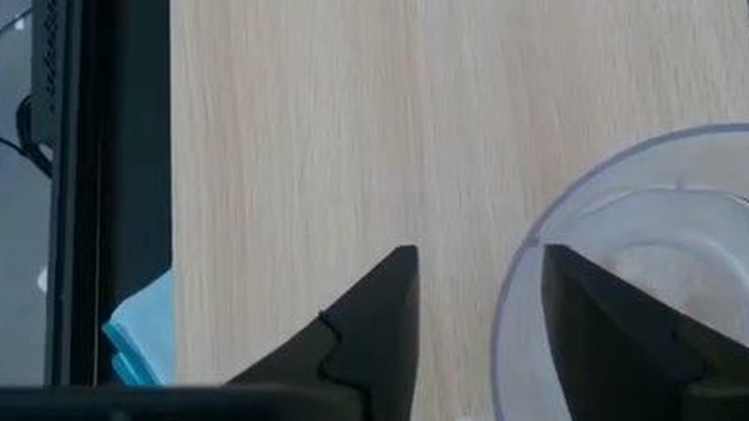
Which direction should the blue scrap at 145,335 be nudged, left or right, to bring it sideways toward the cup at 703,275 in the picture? right
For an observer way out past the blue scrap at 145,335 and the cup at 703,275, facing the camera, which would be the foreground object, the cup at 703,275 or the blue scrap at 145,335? the blue scrap
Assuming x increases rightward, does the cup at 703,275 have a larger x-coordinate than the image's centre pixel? yes
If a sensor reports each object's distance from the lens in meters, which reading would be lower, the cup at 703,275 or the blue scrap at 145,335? the cup
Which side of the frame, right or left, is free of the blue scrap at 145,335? right
